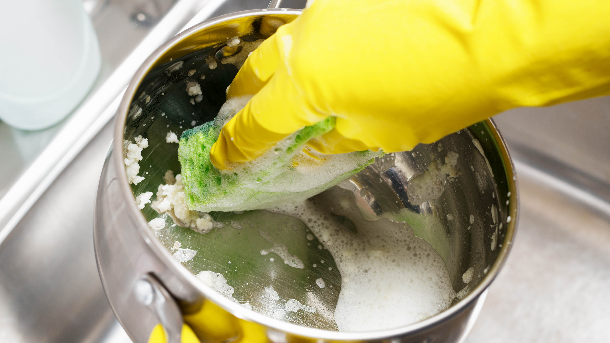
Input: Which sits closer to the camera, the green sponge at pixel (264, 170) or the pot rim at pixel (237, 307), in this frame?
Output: pot rim
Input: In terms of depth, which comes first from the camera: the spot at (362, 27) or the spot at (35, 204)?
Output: spot at (362, 27)
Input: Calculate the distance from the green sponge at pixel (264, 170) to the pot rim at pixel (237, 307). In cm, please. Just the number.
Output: 8.1
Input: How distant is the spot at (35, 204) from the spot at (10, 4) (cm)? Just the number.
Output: 12.3
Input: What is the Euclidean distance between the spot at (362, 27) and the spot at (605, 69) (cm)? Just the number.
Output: 8.4
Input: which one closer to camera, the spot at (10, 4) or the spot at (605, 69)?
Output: spot at (605, 69)
